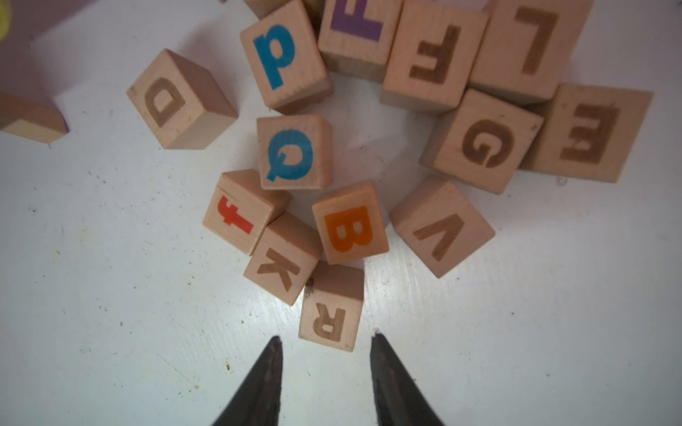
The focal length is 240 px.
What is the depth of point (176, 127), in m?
0.114
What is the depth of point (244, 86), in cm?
13.5
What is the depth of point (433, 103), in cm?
9.7
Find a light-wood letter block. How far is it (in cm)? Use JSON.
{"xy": [245, 207], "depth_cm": 11.8}
